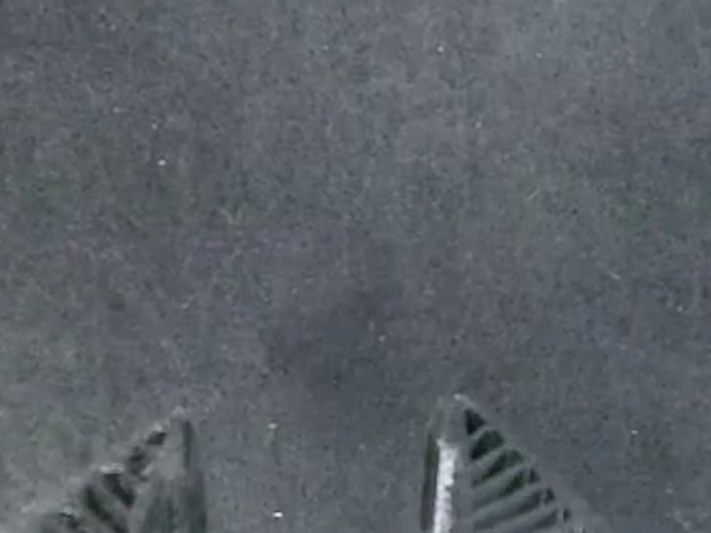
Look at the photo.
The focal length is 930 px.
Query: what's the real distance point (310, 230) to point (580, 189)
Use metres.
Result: approx 0.048 metres
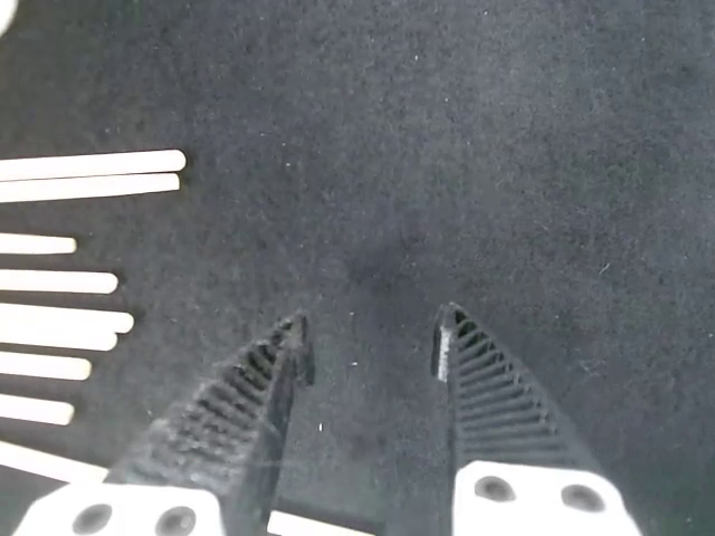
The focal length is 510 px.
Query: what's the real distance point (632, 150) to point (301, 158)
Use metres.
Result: approx 0.102 metres
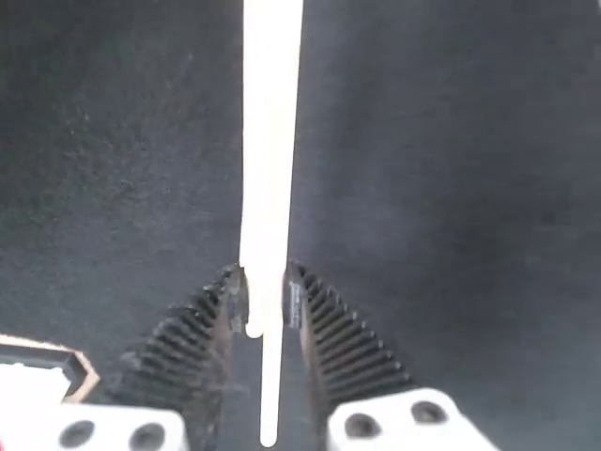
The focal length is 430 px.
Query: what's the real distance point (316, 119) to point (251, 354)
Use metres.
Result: approx 0.105 metres
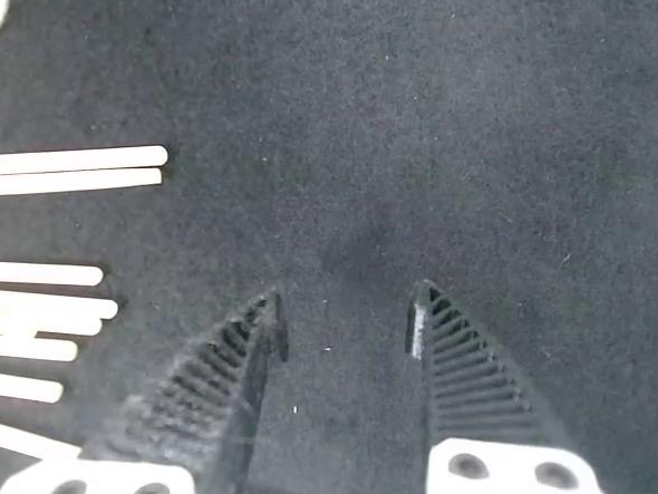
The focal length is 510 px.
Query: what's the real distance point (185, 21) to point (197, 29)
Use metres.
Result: approx 0.005 metres
